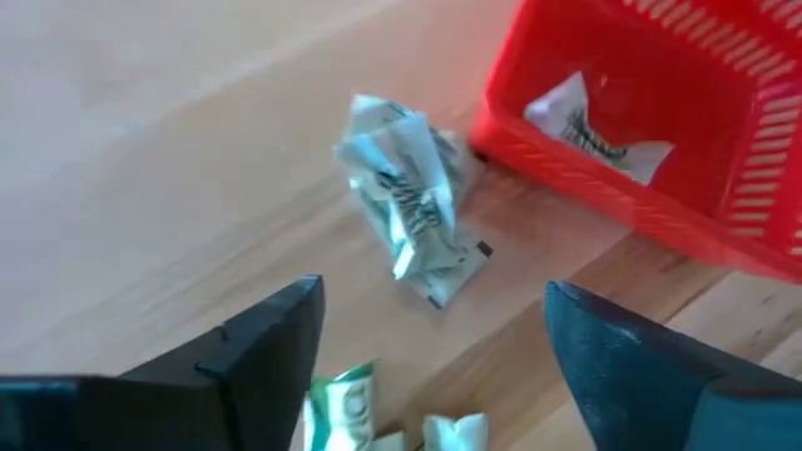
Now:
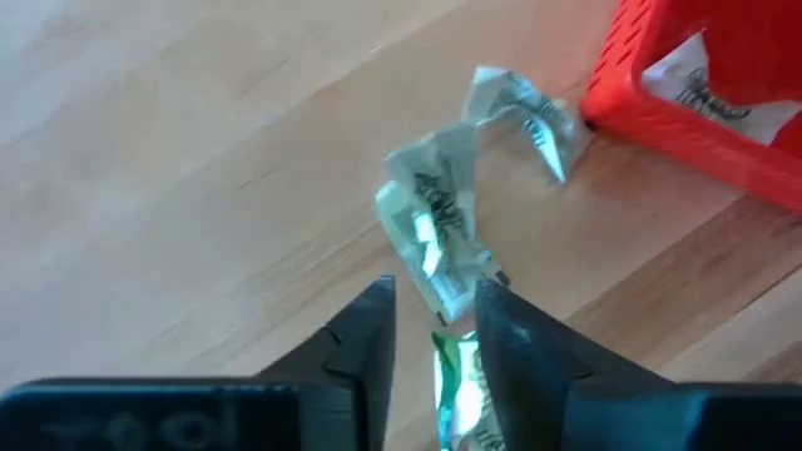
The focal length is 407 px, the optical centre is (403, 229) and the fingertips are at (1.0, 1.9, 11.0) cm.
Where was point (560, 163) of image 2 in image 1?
[452, 195]
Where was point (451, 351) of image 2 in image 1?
[319, 393]
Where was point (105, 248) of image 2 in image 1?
out of view
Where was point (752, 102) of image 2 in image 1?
[629, 141]
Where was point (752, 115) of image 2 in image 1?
[630, 155]
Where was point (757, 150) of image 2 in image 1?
[637, 189]
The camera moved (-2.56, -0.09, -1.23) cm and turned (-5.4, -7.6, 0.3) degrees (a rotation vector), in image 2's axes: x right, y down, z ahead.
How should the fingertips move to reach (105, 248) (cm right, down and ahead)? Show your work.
In image 1: out of view, so can't triangulate
Estimated depth ~ 15.3 cm
Right of the camera = (x - centre x) * depth / focal length = (105 - 403) * 15.3 / 407 = -11.2 cm
Down from the camera = (y - centre y) * depth / focal length = (248 - 229) * 15.3 / 407 = 0.7 cm
From the fingertips = (right, down, depth) - fingertips = (-11.2, 0.7, 15.3) - (1.0, 1.9, 11.0) = (-12.2, -1.2, 4.3) cm
Is that point where the fingertips would close? no
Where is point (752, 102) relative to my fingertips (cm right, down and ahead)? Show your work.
In image 1: (629, 141)
Lens distortion: small
Without the rotation = (629, 141) rotated by (5.4, 7.6, -0.3) degrees = (713, 88)
Disparity in x = 713 - 752 = -39 px
Pixels from centre = 713 - 403 = 310 px
Depth = (focal length * move right - pixels from centre * move ahead) / disparity = (407 * (-2.56) - 310 * (-1.23)) / (-39) = (-1041.92 - (-381.3)) / (-39) = -660.62 / (-39) = 16.9 cm
Right of the camera ~ 14.7 cm
Down from the camera ~ -5.4 cm
From the fingertips = (right, down, depth) - fingertips = (14.7, -5.4, 16.9) - (1.0, 1.9, 11.0) = (13.7, -7.3, 5.9) cm
Is that point where the fingertips would close? no
